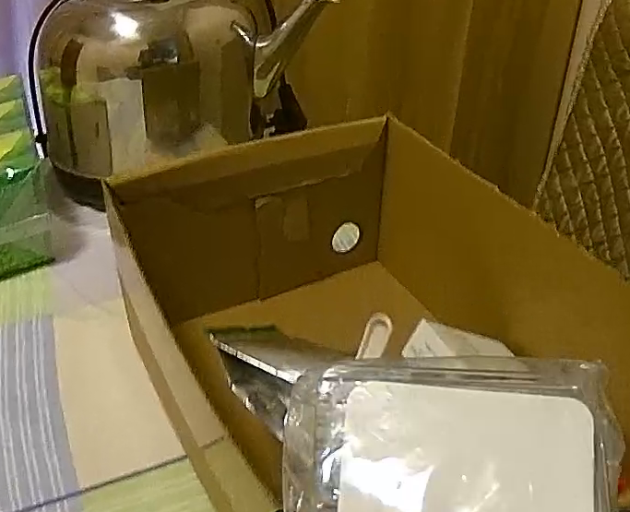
Let me know the depth of the spot at (336, 80). Reply in plain English. -> Relative to the camera, the spot at (336, 80) sits at a depth of 0.838 m.
Depth to the spot at (245, 126), please. Reply in plain English. -> The camera sees the spot at (245, 126) at a depth of 0.662 m.
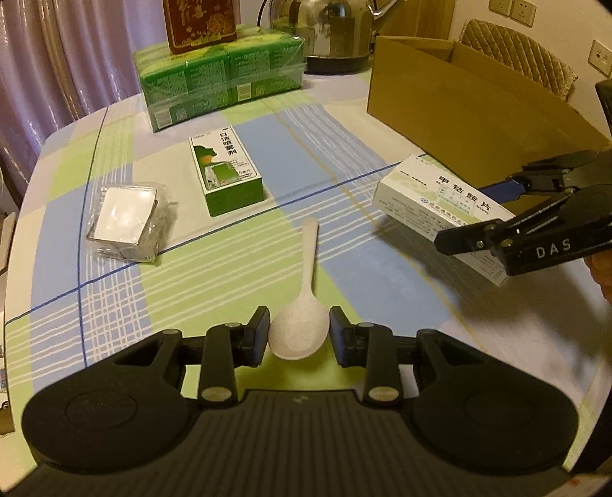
Let me know the depth of the spot at (461, 258). Reply in plain English. -> Relative to the camera, the spot at (461, 258) sits at a depth of 0.179 m.
Depth to the spot at (170, 363), please. Reply in plain English. -> The camera sees the spot at (170, 363) at a depth of 0.074 m.
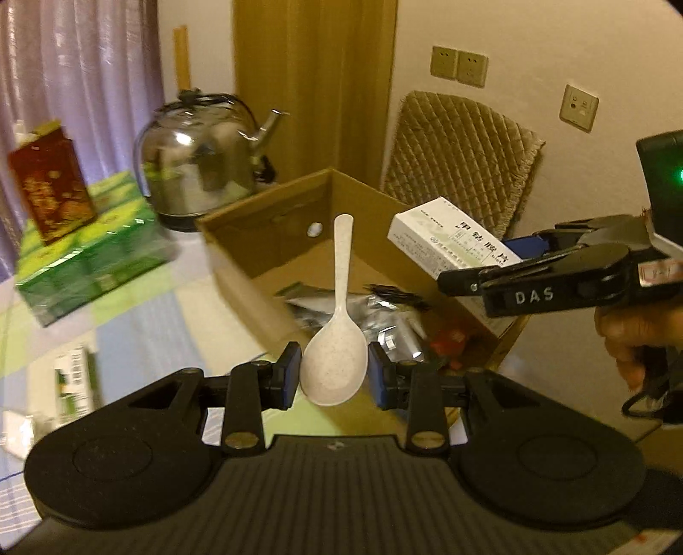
Let me know the depth of the spot at (530, 227). Reply in plain English. -> Relative to the camera, the spot at (530, 227) sits at a depth of 0.724 m.
Depth to the spot at (442, 312), please. Reply in plain English. -> The camera sees the spot at (442, 312) at a depth of 0.410 m.
